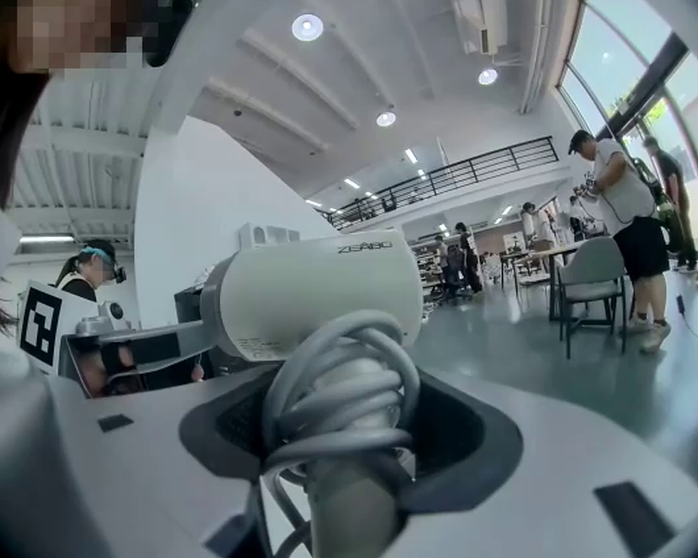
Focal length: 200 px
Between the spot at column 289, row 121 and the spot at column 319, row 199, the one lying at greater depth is the spot at column 319, row 199.
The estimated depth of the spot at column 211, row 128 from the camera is eight feet.
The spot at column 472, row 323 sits eight feet from the camera.
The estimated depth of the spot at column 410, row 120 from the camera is seventeen feet.
